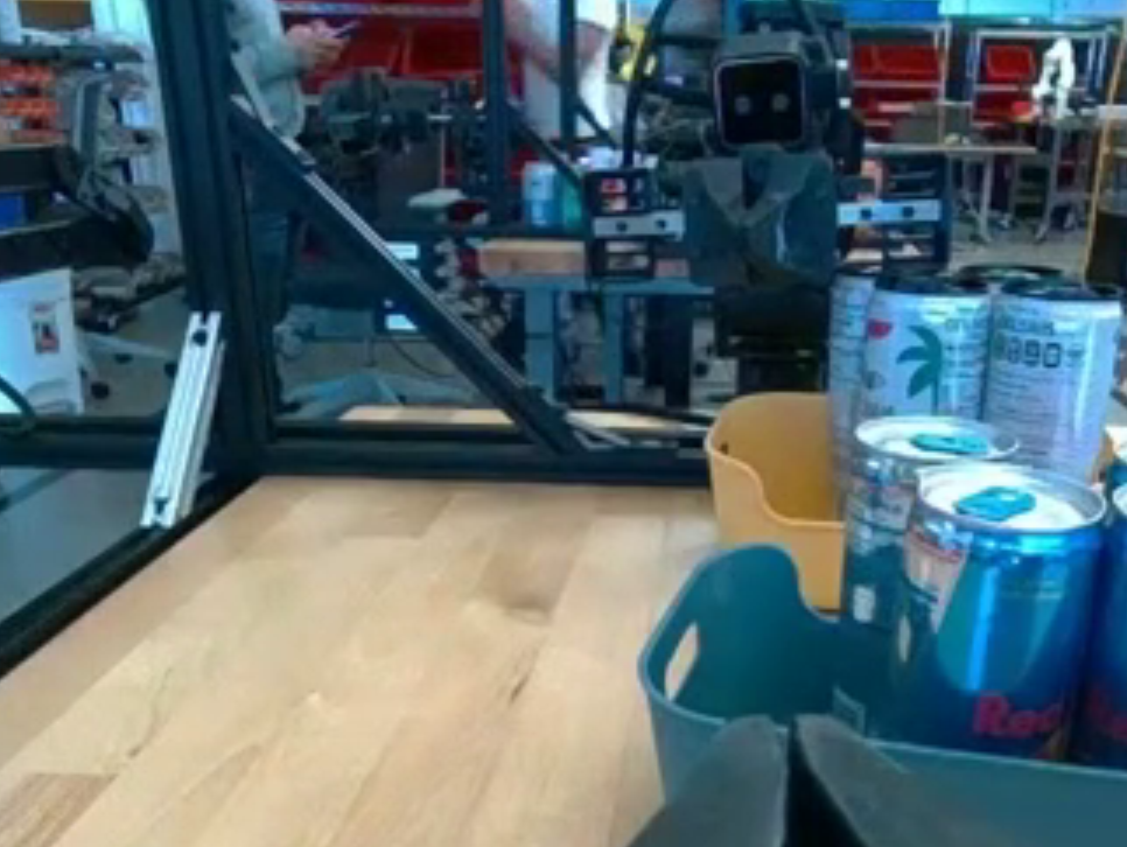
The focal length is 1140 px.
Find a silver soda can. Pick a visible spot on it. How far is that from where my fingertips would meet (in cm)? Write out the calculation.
Where the fingertips would meet: pixel (791, 781), depth ≈ 10.9 cm
Silver soda can: pixel (1055, 327), depth ≈ 49.9 cm
Ahead = object depth - fingertip depth = 49.9 - 10.9 = 39.0 cm
Right of the fingertips ≈ 15.4 cm
Down from the fingertips ≈ -13.3 cm
Total distance = √(ahead² + right² + down²) = √(39.0² + 15.4² + (-13.3)²) = 44.0 cm
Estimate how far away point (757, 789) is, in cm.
8.8
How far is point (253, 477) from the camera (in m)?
0.779
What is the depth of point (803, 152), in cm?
53.0
